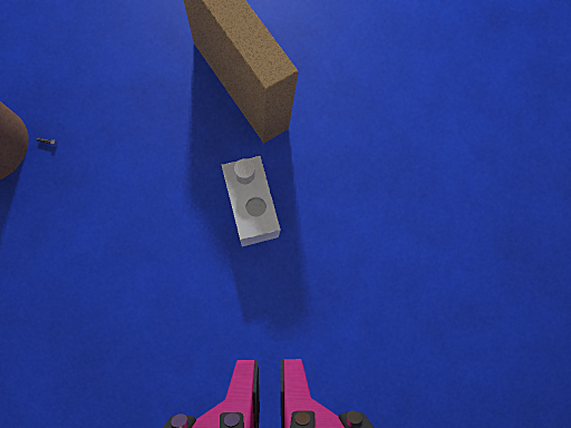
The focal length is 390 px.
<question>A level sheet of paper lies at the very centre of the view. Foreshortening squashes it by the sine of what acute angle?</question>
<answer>Around 76°</answer>
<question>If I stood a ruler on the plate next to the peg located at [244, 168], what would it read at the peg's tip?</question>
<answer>Around 2 cm</answer>
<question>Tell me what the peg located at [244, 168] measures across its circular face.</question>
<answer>Around 2 cm</answer>
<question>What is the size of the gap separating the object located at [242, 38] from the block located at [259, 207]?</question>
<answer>Around 3 cm</answer>
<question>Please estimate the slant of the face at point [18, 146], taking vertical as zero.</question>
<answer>Around 1°</answer>
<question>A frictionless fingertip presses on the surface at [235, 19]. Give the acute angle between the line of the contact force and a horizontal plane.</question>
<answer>Around 90°</answer>
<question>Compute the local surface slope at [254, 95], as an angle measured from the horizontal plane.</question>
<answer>Around 90°</answer>
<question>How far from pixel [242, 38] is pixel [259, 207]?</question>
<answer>Around 15 cm</answer>
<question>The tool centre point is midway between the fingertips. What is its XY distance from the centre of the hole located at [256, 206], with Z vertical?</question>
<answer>Around 12 cm</answer>
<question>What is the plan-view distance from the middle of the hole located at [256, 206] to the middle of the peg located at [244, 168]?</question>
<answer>Around 3 cm</answer>
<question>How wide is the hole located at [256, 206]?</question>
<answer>Around 2 cm</answer>
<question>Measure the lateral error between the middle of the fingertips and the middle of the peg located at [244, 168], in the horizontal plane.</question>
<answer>Around 15 cm</answer>
